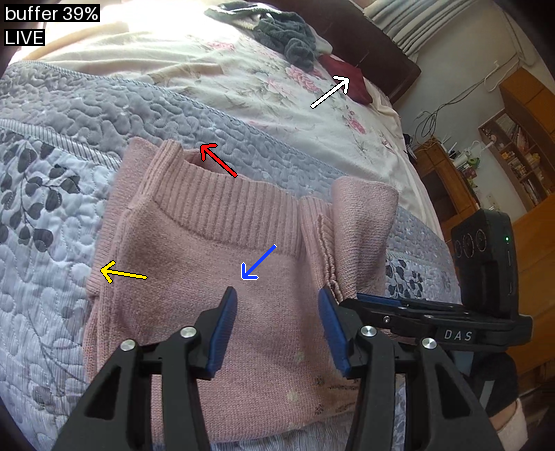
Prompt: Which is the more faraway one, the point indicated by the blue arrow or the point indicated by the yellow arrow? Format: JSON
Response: {"value": "point indicated by the blue arrow"}

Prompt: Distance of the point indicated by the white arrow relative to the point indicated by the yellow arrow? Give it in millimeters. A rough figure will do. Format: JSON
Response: {"value_mm": 1180}

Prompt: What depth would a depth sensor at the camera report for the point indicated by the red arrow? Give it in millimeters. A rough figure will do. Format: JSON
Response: {"value_mm": 250}

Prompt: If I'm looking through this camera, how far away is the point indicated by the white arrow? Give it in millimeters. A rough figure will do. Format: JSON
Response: {"value_mm": 823}

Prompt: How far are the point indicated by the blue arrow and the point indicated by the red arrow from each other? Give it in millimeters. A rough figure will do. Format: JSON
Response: {"value_mm": 178}

